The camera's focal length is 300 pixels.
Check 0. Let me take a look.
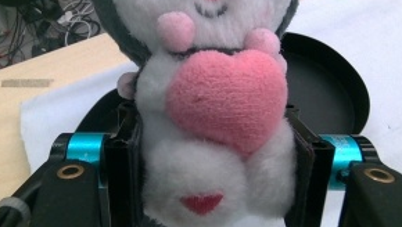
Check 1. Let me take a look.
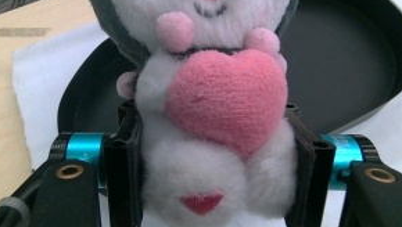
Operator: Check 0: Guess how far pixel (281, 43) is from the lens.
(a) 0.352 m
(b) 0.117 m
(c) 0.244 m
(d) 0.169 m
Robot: a
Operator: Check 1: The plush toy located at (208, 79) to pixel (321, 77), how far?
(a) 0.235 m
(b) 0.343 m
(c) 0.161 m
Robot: a
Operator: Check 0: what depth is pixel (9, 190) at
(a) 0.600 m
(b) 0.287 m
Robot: b
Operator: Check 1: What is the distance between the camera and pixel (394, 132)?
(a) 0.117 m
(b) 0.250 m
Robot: b
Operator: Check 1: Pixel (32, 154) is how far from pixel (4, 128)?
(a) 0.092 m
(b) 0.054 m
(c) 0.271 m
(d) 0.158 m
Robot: b
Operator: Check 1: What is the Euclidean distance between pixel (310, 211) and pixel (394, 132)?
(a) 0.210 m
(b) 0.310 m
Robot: a
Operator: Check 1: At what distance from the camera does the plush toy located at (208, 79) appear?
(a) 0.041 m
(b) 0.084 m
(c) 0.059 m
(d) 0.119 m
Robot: c
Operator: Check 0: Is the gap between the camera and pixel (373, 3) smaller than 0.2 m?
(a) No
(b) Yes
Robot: a
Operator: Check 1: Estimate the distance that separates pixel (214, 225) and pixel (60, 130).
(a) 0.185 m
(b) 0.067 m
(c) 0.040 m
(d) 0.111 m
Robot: a
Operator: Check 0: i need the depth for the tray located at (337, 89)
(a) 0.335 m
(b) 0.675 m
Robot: a
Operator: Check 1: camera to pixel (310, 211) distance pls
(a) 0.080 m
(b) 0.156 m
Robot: a
